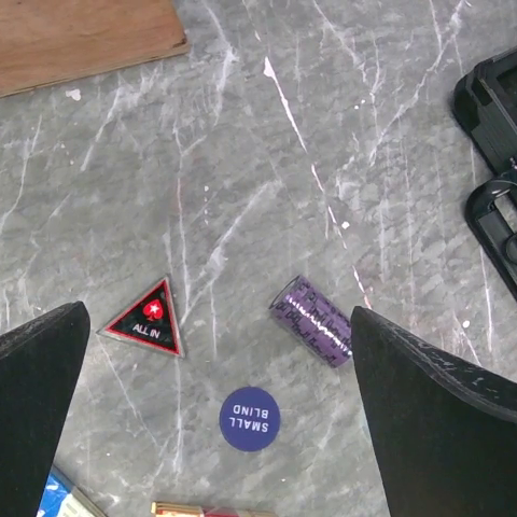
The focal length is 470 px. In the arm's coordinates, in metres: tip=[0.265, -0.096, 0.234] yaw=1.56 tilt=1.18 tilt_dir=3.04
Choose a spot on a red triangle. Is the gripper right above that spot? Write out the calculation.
Red triangle: pixel (143, 325)
Spot straight below the gripper: (166, 362)
Gap right in the picture ≈ -0.019 m
Gap up in the picture ≈ 0.026 m
Picture right, in the arm's axes = (cos(yaw), sin(yaw)) = (cos(1.56), sin(1.56)) = (0.011, 1.000)
Picture up, in the arm's axes = (-sin(yaw), cos(yaw)) = (-1.000, 0.011)
Move = gap right × picture right + gap up × picture up = -0.019 × (0.011, 1.000) + 0.026 × (-1.000, 0.011) = (-0.026, -0.019) m
Target = tip + move = (0.265, -0.096) + (-0.026, -0.019) = (0.239, -0.115) m
Distance to move = √((-0.026)² + (-0.019)²) = 0.032 m
Lined up (within 0.02 m)? 0.032 ≥ 0.02, so no
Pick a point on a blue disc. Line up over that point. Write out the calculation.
Blue disc: pixel (251, 417)
Spot straight below the gripper: (166, 362)
Gap right in the picture ≈ 0.066 m
Gap up in the picture ≈ -0.040 m
Picture right, in the arm's axes = (cos(yaw), sin(yaw)) = (cos(1.56), sin(1.56)) = (0.011, 1.000)
Picture up, in the arm's axes = (-sin(yaw), cos(yaw)) = (-1.000, 0.011)
Move = gap right × picture right + gap up × picture up = 0.066 × (0.011, 1.000) + (-0.040) × (-1.000, 0.011) = (0.041, 0.066) m
Target = tip + move = (0.265, -0.096) + (0.041, 0.066) = (0.306, -0.030) m
Distance to move = √(0.041² + 0.066²) = 0.078 m
Lined up already (within 0.02 m)? 0.078 ≥ 0.02, so no
